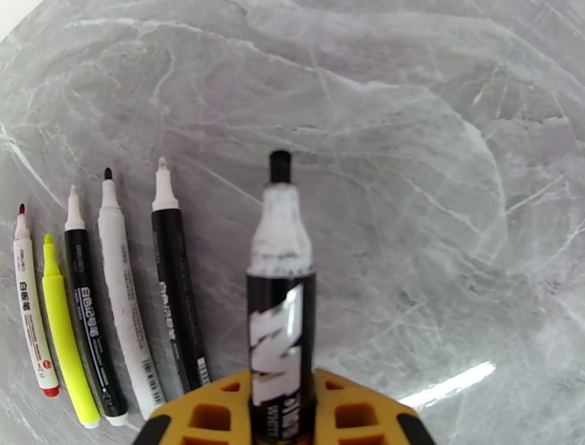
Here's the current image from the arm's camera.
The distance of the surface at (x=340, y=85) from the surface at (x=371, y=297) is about 10.3 cm.
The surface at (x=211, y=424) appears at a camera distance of 6.0 cm.
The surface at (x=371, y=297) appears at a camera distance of 13.2 cm.
